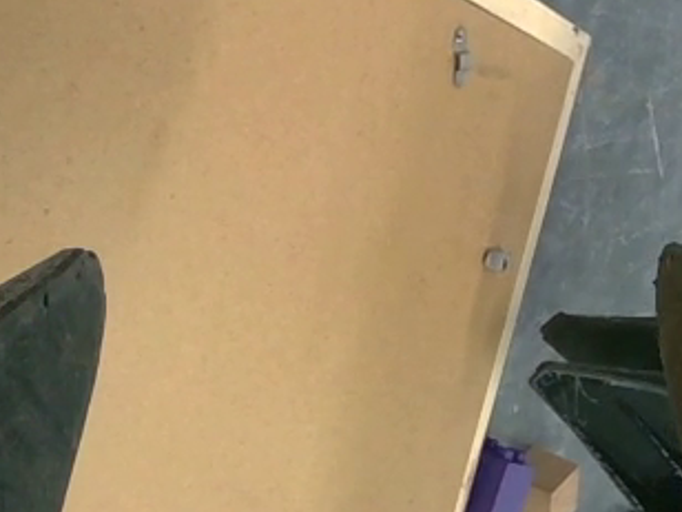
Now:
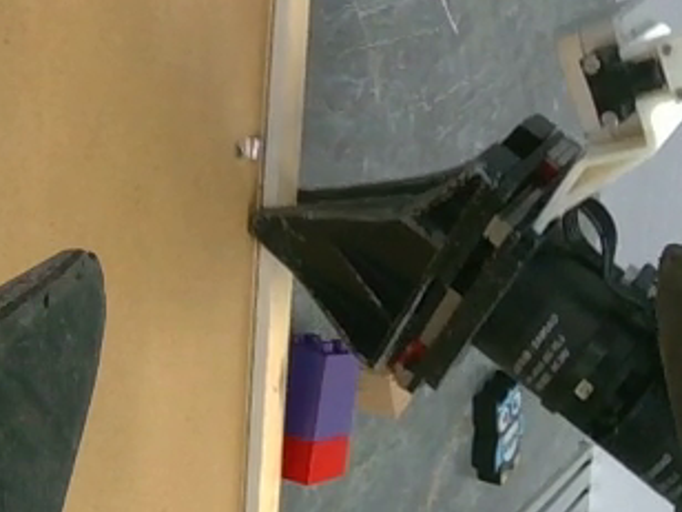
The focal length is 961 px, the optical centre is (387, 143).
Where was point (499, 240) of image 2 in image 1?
out of view
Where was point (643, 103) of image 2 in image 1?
moved
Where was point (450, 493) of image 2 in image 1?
out of view
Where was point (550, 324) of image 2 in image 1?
out of view
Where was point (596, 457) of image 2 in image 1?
out of view
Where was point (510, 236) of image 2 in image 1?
out of view
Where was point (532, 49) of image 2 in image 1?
out of view
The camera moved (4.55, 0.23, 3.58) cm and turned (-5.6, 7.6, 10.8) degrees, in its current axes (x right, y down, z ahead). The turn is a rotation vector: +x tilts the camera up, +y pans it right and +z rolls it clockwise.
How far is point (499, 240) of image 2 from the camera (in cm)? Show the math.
In image 1: out of view, so can't triangulate
Depth ~ 30.9 cm
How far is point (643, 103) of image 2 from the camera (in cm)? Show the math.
In image 1: it moved, so can't triangulate
Depth ~ 29.7 cm
